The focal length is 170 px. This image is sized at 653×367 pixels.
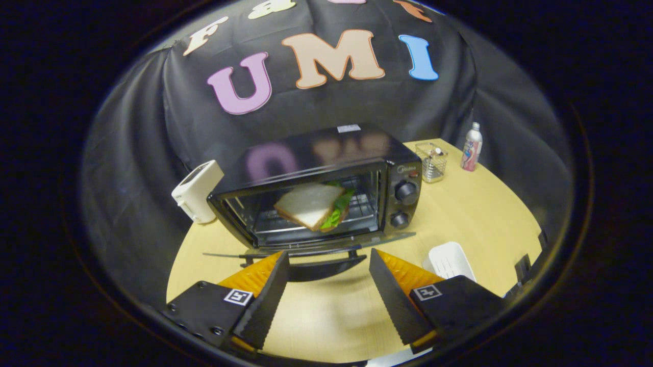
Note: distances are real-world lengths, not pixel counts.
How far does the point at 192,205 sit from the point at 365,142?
526 millimetres

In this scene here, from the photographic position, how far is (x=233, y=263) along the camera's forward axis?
0.32 metres

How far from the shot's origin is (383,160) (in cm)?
21.1

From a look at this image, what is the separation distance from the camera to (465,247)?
247 mm

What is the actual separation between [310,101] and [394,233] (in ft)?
1.98

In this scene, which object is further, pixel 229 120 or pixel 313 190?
pixel 229 120

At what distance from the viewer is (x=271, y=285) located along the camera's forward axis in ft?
0.27

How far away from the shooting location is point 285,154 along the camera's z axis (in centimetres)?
28.5

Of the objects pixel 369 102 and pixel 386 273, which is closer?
pixel 386 273

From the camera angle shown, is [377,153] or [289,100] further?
[289,100]

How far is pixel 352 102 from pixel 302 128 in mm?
243

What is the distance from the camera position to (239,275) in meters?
0.09

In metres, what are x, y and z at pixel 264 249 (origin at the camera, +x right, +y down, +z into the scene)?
(-0.137, 0.142, 0.310)

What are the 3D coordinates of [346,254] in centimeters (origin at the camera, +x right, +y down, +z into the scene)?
(3.3, 14.8, 31.2)

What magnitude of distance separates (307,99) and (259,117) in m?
0.22

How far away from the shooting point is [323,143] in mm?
297

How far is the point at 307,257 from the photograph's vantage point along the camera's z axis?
31.9 cm
